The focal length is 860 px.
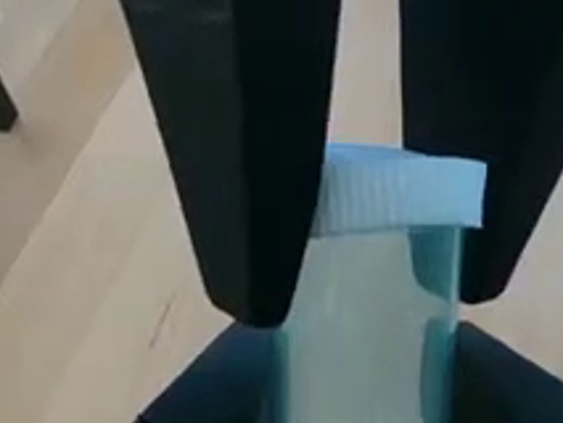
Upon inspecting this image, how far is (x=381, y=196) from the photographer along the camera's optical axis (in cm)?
8.7

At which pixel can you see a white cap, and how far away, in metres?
(395,194), 0.087 metres

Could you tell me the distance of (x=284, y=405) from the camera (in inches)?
3.64

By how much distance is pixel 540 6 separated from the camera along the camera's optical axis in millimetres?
90

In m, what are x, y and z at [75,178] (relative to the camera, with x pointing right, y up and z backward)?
(-0.098, 0.016, -0.405)

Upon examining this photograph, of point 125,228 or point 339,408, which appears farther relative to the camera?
point 125,228

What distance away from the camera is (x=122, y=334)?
1.188 feet

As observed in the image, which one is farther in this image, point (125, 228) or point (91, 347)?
point (125, 228)

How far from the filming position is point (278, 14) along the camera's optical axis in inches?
2.91

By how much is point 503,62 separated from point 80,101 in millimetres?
360

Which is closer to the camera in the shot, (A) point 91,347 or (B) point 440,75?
(B) point 440,75

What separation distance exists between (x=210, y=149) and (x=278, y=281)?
0.016 metres

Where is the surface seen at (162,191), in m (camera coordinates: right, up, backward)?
(-0.055, 0.009, -0.399)

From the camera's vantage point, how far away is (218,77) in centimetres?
7.6

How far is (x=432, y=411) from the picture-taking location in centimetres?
9.3

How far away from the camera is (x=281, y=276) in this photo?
0.088 metres

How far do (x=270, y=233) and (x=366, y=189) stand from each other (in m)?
0.011
